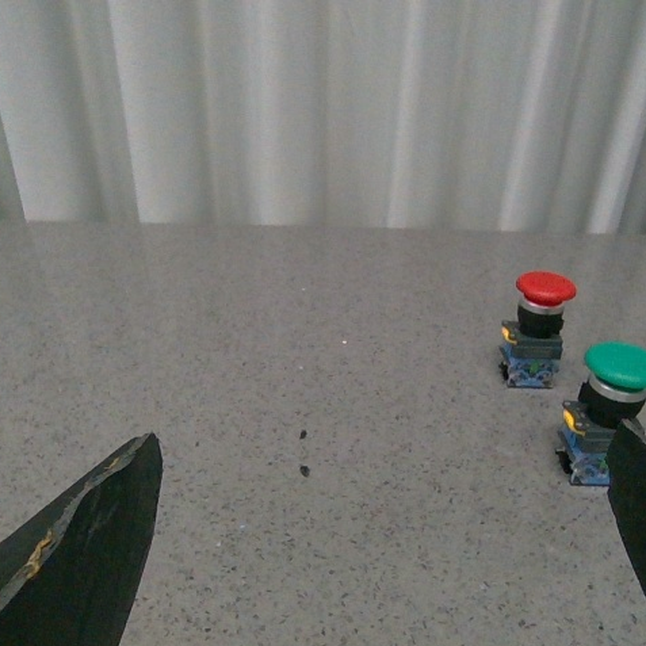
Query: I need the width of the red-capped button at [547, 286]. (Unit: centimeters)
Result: 4
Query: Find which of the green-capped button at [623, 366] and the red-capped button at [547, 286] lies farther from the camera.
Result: red-capped button
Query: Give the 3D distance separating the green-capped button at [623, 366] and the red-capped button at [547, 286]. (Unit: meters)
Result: 0.09
